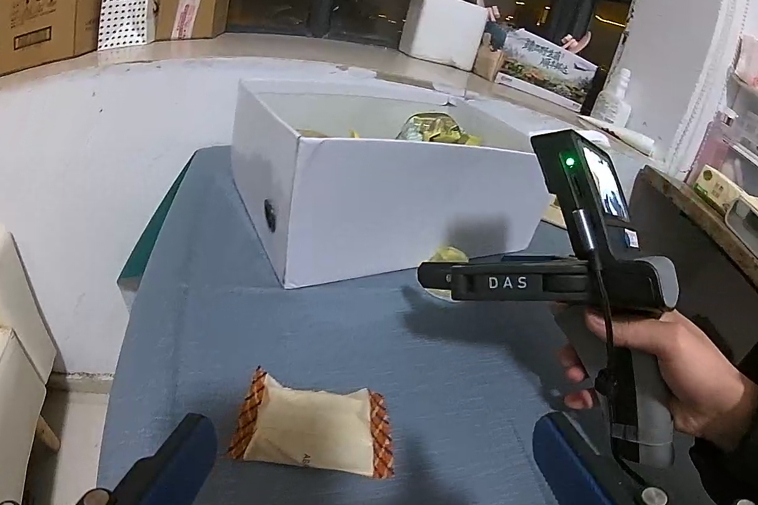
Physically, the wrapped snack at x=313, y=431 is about 0.082 m in length.
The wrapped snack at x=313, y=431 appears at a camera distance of 0.190 m.
